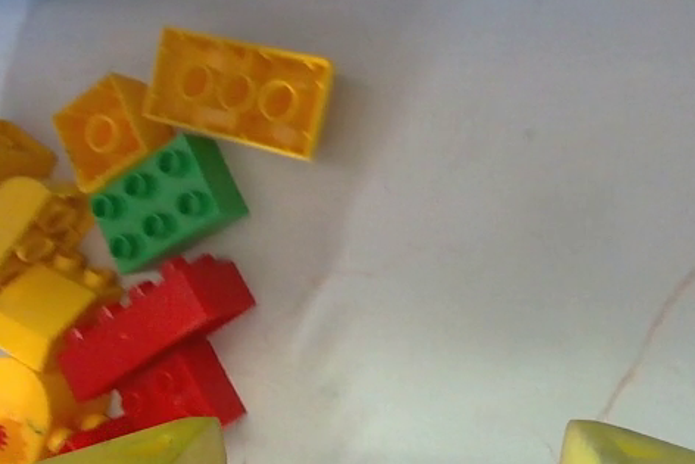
If the red lego seen at <203, 292> slid sideways at a constant speed, which way, left or right, would get it out of the photo later? Answer: right
Rotate the picture 90 degrees clockwise: which edge, bottom or top, is the small green brick seen at <177, 196> now closer to? Answer: top
If a banner gradually covered the image from the top down, which of the red lego seen at <203, 292> or the small green brick seen at <177, 196> would be hidden first? Answer: the small green brick
To get rid of the small green brick seen at <177, 196> with a single half-width crop, which side should I cut away, left or right? Answer: left
